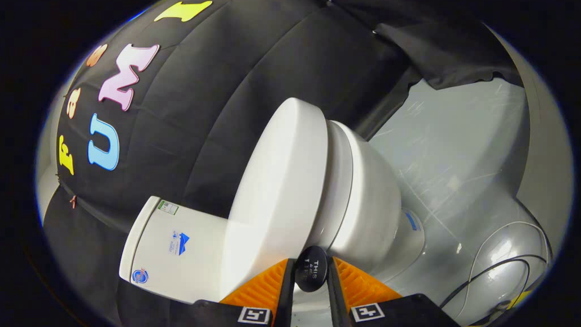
Q1. How far into the scene is pixel (456, 238), counting from the camera, in inches?
A1. 13.6 in.

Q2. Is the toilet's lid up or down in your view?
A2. The toilet's lid is down.

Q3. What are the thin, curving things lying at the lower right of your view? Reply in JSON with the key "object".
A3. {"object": "cables"}

Q4. Could you estimate how far pixel (443, 276) is from the camera, in inches?
A4. 11.3 in.

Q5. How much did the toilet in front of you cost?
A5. Can't tell from the photo.

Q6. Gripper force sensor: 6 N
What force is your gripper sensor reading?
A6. 6 N

Q7. Which lies at the greater depth: the grey floor at pixel (450, 143) or the tank at pixel (173, 248)?
A7. The grey floor.

